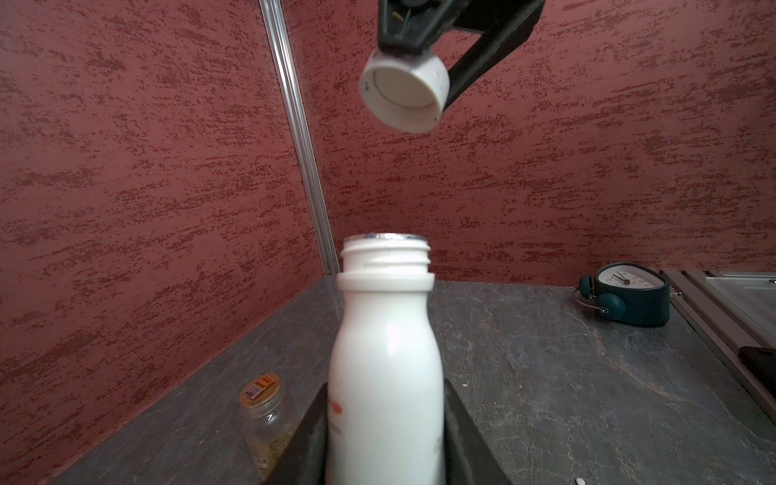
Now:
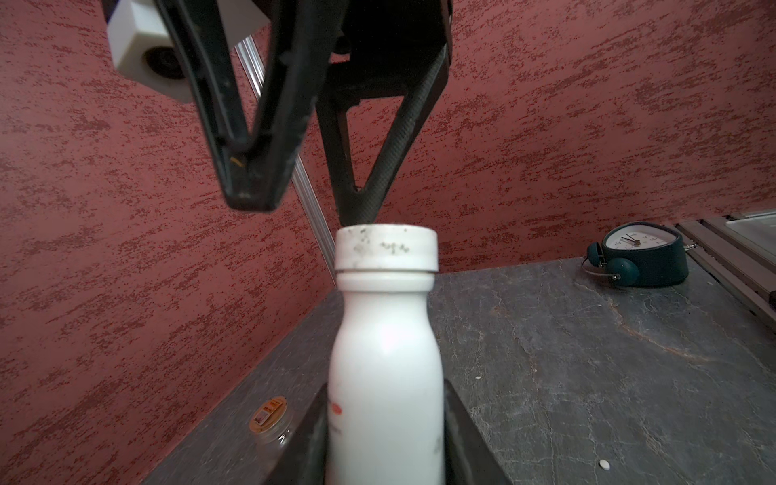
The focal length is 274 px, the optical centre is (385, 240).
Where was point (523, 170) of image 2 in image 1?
[528, 194]
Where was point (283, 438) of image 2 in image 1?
[271, 416]
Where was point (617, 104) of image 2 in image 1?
[627, 150]
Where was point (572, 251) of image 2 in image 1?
[561, 279]
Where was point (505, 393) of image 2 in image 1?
[490, 404]
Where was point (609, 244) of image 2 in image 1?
[601, 279]
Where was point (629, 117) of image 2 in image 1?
[635, 164]
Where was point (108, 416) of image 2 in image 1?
[79, 368]
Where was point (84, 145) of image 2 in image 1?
[96, 82]
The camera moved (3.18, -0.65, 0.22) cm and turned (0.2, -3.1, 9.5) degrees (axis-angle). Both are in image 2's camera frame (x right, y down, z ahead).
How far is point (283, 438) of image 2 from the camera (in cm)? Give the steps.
Match in image 1: (271, 416)
Lens distortion: small, but non-square pixels can throw off triangulation
Estimated depth ≈ 26.1 cm
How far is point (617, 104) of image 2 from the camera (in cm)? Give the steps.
Match in image 1: (627, 150)
Lens distortion: small, but non-square pixels can throw off triangulation
Estimated depth ≈ 44.5 cm
